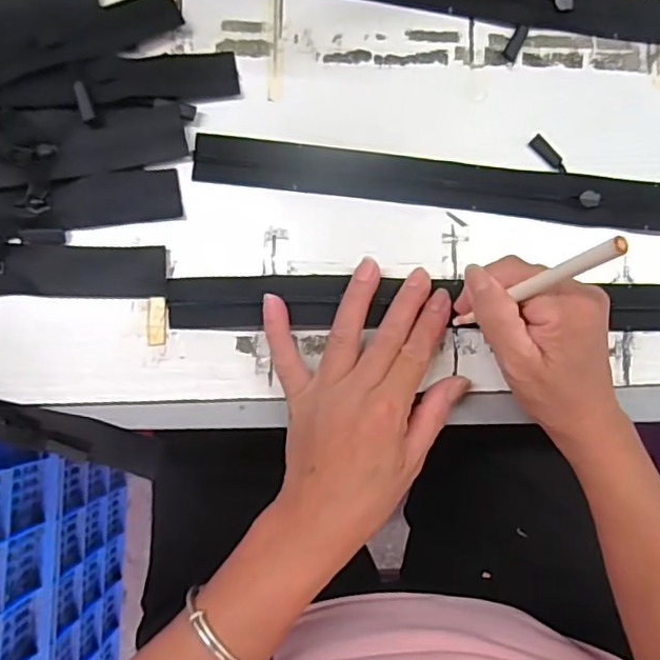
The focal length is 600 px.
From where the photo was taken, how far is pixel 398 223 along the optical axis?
1.261 feet

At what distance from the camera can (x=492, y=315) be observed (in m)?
0.321

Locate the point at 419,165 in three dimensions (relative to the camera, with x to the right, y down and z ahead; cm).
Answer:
(5.9, -10.6, 39.1)

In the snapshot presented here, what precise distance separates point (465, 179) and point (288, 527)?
0.789ft

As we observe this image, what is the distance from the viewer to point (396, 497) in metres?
0.339

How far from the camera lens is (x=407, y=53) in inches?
15.52

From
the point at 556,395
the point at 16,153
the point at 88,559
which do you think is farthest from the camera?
the point at 88,559

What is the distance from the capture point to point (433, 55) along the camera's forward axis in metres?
0.394

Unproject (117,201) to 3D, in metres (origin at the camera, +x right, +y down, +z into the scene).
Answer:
(-0.127, -0.078, 0.386)

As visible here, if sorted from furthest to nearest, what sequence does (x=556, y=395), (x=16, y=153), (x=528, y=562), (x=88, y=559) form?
(x=88, y=559) > (x=528, y=562) > (x=16, y=153) > (x=556, y=395)

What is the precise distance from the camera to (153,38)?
15.51 inches

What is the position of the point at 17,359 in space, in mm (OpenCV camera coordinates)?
(-183, 18, 382)

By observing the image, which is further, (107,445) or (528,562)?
(528,562)

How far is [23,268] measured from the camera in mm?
379

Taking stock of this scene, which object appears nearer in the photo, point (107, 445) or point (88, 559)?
point (107, 445)

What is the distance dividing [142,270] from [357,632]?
269mm

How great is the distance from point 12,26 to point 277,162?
6.47 inches

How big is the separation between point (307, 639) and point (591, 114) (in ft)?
1.294

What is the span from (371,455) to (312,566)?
0.225ft

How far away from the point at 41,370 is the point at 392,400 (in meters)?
0.211

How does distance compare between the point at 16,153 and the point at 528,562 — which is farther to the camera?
the point at 528,562

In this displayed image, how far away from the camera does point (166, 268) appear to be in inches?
15.00

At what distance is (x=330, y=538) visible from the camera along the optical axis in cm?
33.0
